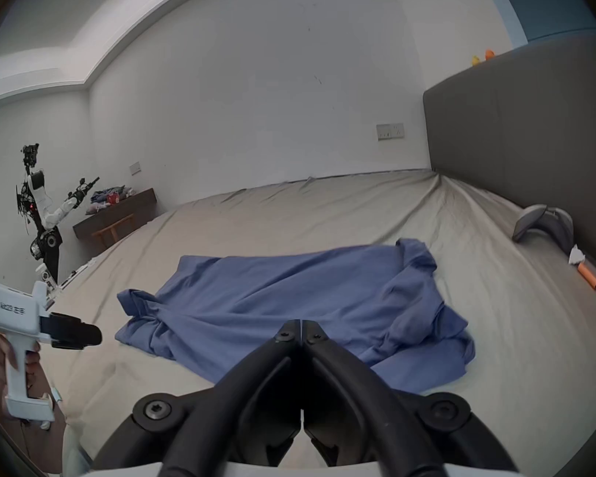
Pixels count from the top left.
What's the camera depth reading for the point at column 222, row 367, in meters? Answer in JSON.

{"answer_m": 0.23}

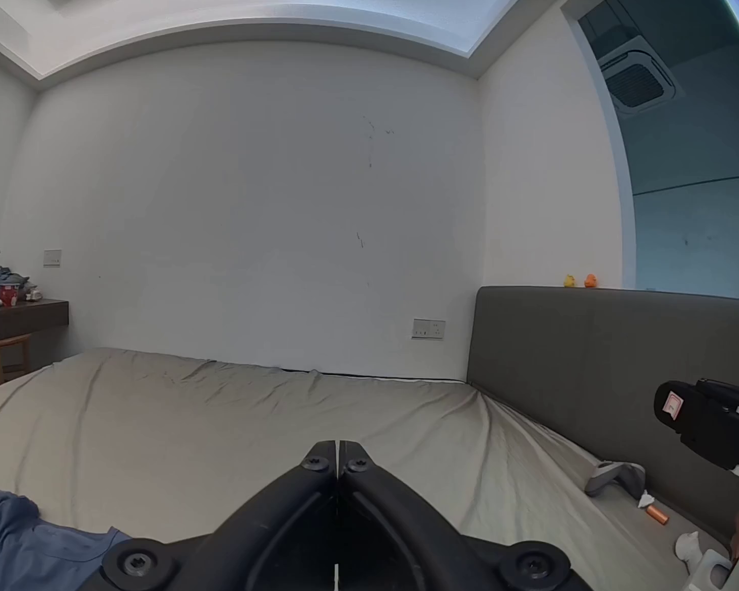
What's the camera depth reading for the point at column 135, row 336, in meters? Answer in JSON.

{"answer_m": 1.10}

